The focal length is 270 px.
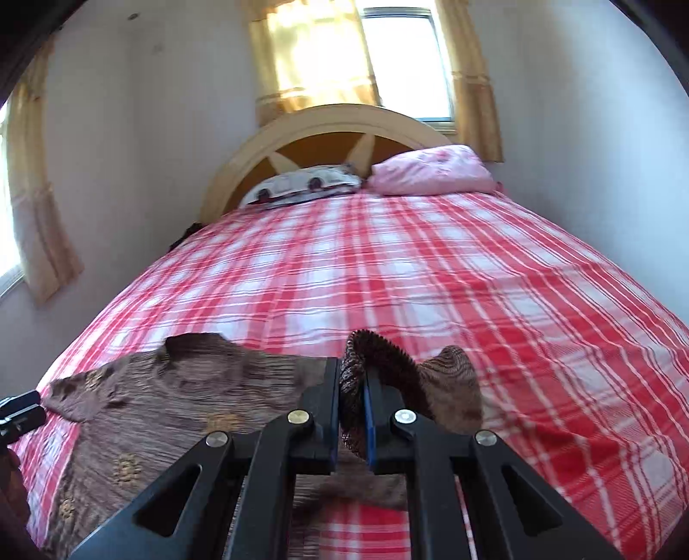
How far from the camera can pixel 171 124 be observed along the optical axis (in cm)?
135.4

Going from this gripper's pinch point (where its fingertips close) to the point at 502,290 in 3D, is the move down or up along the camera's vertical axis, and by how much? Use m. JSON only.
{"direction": "up", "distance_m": 0.046}

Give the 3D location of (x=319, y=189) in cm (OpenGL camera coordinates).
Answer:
(-13.7, 53.7, -125.5)

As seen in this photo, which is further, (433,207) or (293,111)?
(293,111)

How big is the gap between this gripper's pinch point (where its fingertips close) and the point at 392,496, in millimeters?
127

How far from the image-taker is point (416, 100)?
4.391 ft

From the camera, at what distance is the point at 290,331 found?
388 millimetres

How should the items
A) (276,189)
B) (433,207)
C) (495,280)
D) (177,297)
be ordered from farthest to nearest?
1. (276,189)
2. (433,207)
3. (177,297)
4. (495,280)

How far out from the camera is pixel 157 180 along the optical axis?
157.5cm

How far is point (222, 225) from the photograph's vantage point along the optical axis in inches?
48.48

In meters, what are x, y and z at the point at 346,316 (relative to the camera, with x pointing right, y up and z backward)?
(0.000, -0.030, -0.396)

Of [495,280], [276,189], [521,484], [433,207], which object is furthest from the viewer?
[276,189]

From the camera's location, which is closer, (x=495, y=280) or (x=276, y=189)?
(x=495, y=280)

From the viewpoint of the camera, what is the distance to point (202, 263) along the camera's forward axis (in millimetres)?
783

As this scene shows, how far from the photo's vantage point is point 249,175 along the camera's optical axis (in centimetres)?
154.3

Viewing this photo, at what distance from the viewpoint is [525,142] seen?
52.30 inches

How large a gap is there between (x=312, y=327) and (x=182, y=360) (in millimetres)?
222

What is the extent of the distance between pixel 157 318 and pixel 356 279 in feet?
1.491

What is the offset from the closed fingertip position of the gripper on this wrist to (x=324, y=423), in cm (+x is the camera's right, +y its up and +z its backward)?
(-0.8, -0.2, 5.6)

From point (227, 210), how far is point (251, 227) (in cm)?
82.5

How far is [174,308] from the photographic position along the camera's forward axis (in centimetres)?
51.8

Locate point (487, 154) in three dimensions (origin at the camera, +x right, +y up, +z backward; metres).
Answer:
(0.887, 0.898, -1.320)

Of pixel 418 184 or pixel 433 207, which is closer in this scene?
pixel 433 207

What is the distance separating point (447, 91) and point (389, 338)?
1.782 meters

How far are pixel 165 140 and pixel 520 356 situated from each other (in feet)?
7.743

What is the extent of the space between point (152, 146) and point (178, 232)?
0.792 meters

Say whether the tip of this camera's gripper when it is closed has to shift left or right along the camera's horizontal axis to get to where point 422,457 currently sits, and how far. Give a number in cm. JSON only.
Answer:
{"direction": "right", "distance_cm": 1.8}
